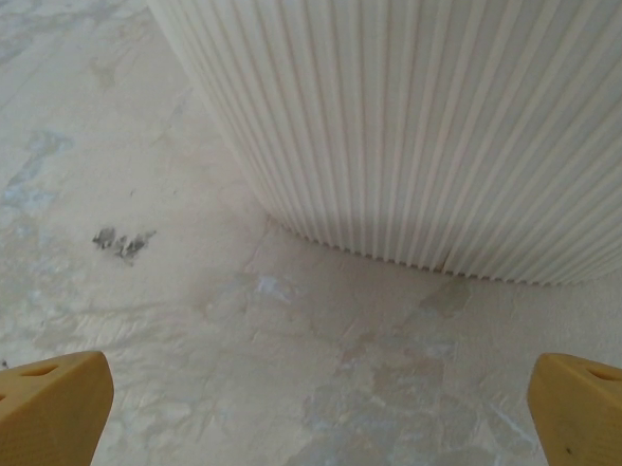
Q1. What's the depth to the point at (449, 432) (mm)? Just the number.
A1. 160

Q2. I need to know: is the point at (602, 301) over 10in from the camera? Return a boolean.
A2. False

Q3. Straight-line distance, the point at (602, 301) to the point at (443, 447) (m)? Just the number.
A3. 0.093

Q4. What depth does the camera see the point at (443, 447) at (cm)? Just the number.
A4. 15.8

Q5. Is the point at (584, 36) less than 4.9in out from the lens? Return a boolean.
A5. True

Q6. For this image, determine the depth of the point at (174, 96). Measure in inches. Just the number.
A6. 10.2

